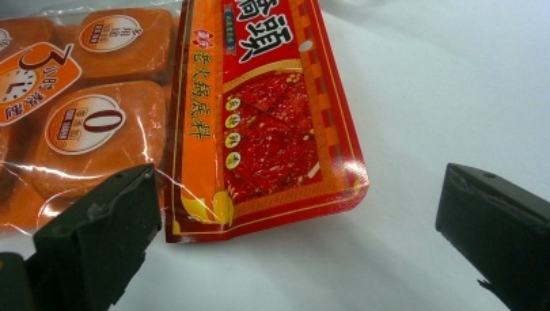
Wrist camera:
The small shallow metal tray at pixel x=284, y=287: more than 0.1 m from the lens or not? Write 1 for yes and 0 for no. No small shallow metal tray in view, so I can't say.
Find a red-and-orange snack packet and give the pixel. x=257, y=122
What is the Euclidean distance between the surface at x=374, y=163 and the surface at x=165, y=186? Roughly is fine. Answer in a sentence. From the surface at x=374, y=163 to the surface at x=165, y=186 it is 0.10 m.
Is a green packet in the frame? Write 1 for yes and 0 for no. 0
